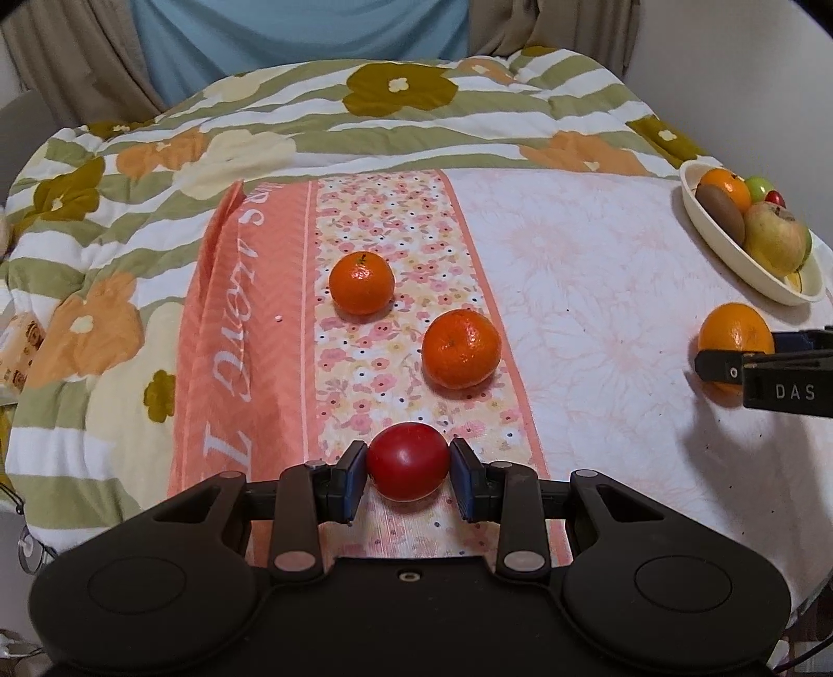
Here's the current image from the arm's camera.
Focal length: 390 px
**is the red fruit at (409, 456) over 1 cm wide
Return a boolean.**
true

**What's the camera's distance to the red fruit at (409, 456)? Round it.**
13 cm or so.

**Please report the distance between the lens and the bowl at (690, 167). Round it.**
Around 28 cm.

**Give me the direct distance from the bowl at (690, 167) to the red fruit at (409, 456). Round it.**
They're about 40 cm apart.

